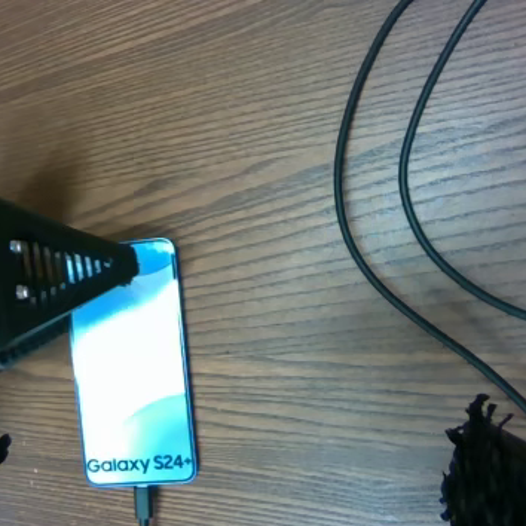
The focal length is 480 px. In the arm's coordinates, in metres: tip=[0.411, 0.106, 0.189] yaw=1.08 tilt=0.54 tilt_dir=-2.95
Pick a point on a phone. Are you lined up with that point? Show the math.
Phone: at (128, 333)
Going straight down, the gripper lands at: (347, 319)
Error right in the picture ≈ -0.144 m
Error up in the picture ≈ -0.015 m
Picture right, in the arm's axes = (cos(yaw), sin(yaw)) = (cos(1.08), sin(1.08)) = (0.471, 0.882)
Picture up, in the arm's axes = (-sin(yaw), cos(yaw)) = (-0.882, 0.471)
Move = error right · picture right + error up · picture up = -0.144 · (0.471, 0.882) + (-0.015) · (-0.882, 0.471) = (-0.055, -0.134) m
Goal = tip + move = (0.411, 0.106) + (-0.055, -0.134) = (0.356, -0.028) m
Length of the move = √((-0.055)² + (-0.134)²) = 0.145 m
Lined up (within 0.02 m)? 0.145 ≥ 0.02, so no
